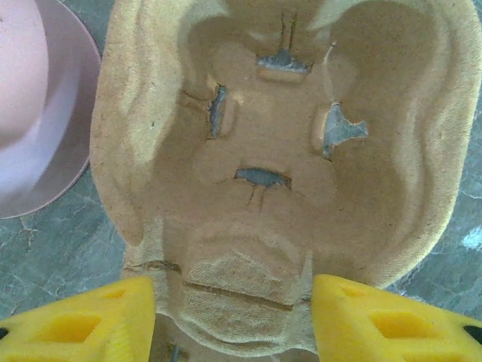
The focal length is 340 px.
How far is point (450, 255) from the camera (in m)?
0.13
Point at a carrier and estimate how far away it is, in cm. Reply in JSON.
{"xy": [280, 131], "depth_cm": 13.1}
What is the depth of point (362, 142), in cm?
10.8
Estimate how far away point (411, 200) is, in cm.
9.0
